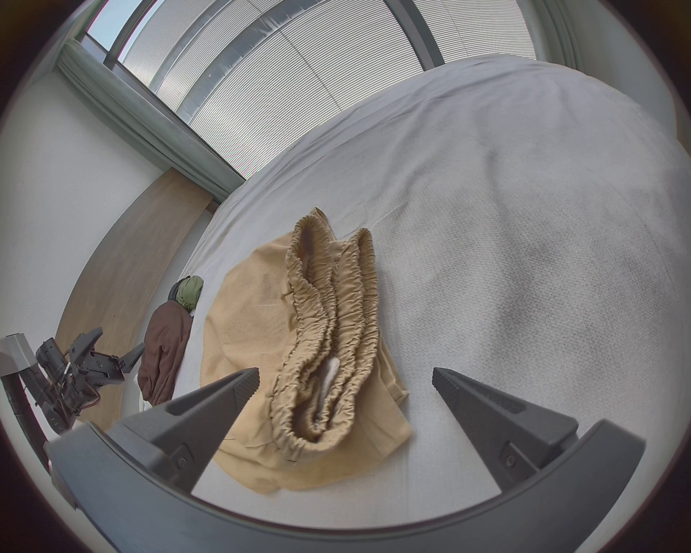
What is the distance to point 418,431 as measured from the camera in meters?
0.083

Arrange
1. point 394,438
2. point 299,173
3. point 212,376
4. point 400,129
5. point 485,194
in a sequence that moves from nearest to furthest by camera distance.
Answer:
point 394,438, point 485,194, point 212,376, point 400,129, point 299,173

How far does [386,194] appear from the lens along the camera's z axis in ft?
0.638

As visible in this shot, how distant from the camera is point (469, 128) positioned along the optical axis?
180 mm

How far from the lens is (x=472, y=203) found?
5.09 inches

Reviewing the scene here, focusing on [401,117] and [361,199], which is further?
[401,117]

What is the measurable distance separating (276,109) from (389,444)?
4.473 ft

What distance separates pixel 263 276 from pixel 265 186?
1.624ft

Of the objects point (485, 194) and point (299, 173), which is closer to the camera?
point (485, 194)

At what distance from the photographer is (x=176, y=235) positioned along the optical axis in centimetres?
84.5

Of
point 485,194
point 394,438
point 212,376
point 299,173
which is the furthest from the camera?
point 299,173

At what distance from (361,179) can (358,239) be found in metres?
0.150

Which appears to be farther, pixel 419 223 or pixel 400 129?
pixel 400 129

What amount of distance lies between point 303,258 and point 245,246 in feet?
0.969

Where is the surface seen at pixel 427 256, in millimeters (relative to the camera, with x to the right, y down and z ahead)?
(62, -15, 133)

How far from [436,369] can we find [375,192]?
194 mm

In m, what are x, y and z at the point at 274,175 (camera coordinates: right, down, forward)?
(-0.256, -0.366, 0.598)

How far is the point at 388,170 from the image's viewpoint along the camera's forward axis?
22.0cm

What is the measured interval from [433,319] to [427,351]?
0.020 metres

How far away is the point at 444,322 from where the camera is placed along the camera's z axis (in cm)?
10.6

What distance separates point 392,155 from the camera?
0.236 meters

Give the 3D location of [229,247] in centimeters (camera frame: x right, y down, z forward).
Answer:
(-31.3, -7.8, 45.1)

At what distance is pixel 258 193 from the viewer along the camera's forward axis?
1.842 ft
